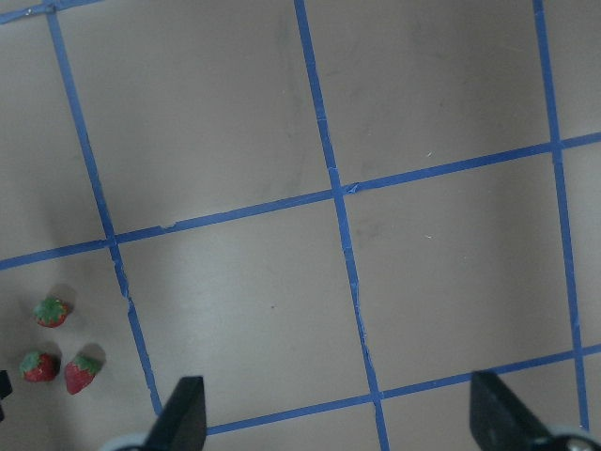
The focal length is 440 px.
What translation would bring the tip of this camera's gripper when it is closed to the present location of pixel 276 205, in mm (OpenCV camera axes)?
(-38, -80, 287)

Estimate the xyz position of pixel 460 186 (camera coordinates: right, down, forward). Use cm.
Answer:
(16.4, -4.2, 45.0)

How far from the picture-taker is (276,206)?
1.470 feet

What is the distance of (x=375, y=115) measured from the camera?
0.44 metres

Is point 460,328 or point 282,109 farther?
point 460,328

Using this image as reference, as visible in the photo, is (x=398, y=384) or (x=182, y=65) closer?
(x=182, y=65)

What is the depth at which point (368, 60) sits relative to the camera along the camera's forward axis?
42.9 cm

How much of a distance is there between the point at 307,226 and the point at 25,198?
287mm

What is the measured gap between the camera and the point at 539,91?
0.44 metres

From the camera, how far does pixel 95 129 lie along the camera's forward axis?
43.1cm

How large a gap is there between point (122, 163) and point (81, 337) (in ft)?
0.63

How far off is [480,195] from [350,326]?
193 millimetres

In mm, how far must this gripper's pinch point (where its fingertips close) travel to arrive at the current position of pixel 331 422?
362

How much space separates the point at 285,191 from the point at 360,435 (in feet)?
0.94

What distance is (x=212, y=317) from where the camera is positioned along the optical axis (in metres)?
0.46

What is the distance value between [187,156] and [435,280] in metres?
0.29

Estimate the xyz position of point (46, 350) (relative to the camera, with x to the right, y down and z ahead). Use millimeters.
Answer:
(-273, 132, 464)

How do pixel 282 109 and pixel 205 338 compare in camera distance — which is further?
pixel 205 338

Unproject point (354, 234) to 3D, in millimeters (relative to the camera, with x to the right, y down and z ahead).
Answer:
(55, 8, 454)

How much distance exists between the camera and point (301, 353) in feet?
1.55

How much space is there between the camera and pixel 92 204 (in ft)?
1.45

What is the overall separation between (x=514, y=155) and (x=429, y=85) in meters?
0.11

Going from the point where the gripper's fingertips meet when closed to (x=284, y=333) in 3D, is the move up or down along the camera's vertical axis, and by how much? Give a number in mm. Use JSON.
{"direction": "down", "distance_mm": 56}

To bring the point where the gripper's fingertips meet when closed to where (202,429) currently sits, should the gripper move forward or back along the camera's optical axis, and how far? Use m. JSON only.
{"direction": "back", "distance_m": 0.019}

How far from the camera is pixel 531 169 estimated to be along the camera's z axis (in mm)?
449
